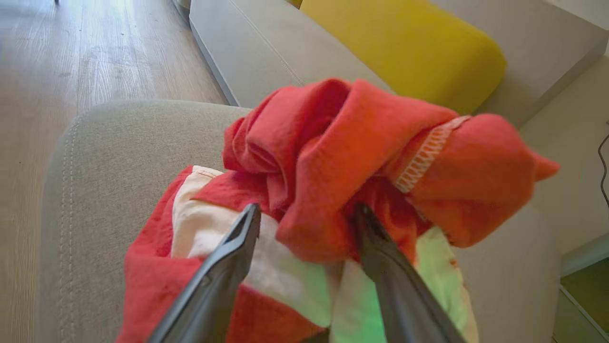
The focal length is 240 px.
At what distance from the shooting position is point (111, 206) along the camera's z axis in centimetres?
17.2

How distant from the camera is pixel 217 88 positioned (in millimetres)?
1010

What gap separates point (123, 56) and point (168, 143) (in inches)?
38.22

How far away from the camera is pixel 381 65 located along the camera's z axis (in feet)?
3.167

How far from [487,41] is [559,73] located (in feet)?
0.939

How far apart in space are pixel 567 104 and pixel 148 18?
189.1cm

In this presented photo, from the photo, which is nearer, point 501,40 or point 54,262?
point 54,262

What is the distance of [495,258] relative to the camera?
330 mm

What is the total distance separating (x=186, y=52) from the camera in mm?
1112

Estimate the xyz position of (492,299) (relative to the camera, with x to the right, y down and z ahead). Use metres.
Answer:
(0.217, 0.150, 0.265)

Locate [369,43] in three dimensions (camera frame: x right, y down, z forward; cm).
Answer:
(27.9, -54.2, 100.4)

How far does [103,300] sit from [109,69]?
3.228 feet

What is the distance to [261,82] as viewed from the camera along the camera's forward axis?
0.673m

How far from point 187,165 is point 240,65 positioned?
2.173ft

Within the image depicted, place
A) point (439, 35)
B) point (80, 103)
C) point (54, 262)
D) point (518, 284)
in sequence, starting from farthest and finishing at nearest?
point (439, 35) → point (80, 103) → point (518, 284) → point (54, 262)

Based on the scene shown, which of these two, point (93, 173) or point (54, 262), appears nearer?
point (54, 262)

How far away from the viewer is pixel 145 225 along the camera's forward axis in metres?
0.150

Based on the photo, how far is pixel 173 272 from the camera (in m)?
0.107

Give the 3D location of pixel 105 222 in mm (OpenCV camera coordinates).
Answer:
(-142, 37, 165)

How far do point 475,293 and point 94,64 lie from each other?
1186mm

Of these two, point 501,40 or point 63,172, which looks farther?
point 501,40

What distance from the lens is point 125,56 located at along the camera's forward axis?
2.955 ft

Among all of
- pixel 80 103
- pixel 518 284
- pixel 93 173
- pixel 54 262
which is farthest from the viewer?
pixel 80 103
